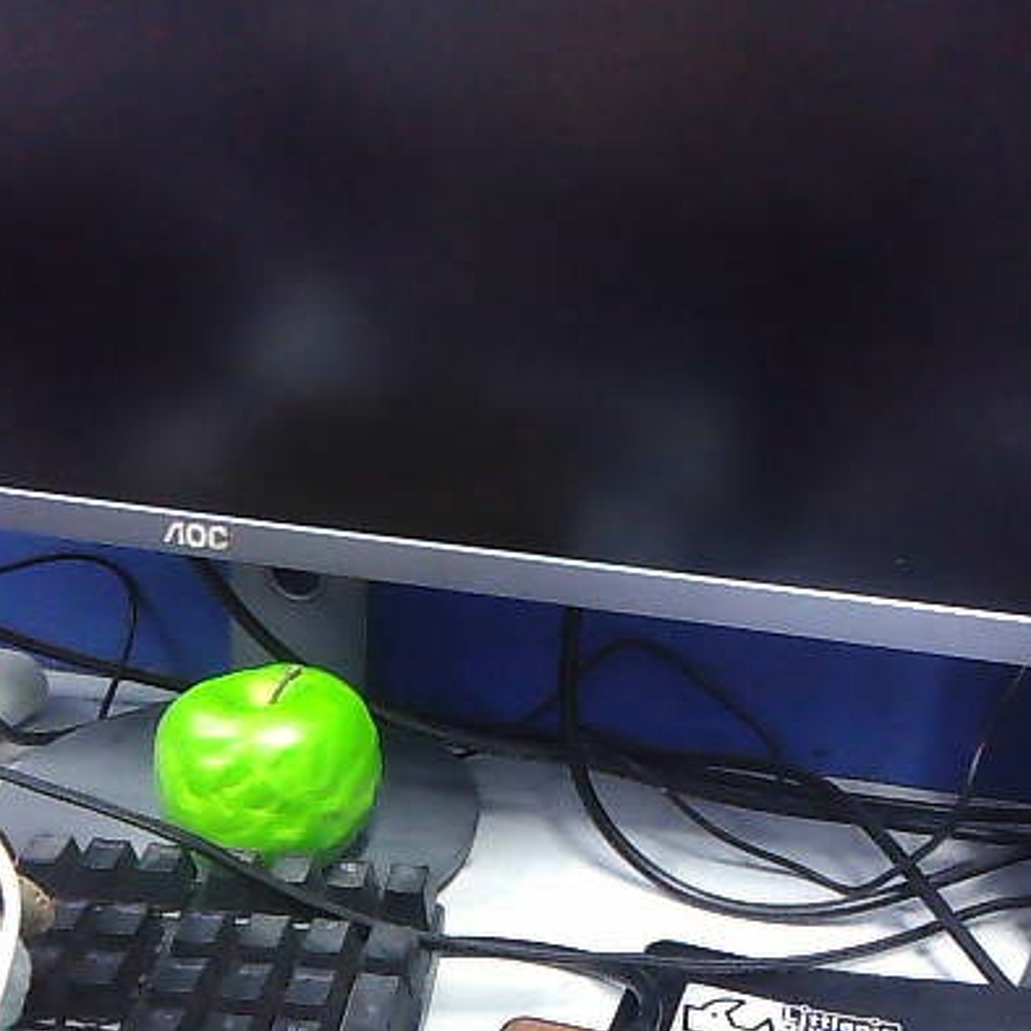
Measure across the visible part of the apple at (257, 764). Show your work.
Physical size ≈ 8.0 cm
Opposite edges: (155, 764), (383, 764)
Size in the image = 383 - 155 = 228 px
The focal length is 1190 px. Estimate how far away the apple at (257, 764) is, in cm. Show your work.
Depth = focal length · physical size / size in the image = 1190 · 8.0 / 228 = 41.8 cm
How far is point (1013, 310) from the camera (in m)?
0.354
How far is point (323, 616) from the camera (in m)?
0.529
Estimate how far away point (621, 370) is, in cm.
38.1
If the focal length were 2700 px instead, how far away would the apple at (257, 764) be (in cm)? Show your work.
Depth = focal length · physical size / size in the image = 2700 · 8.0 / 228 = 94.7 cm
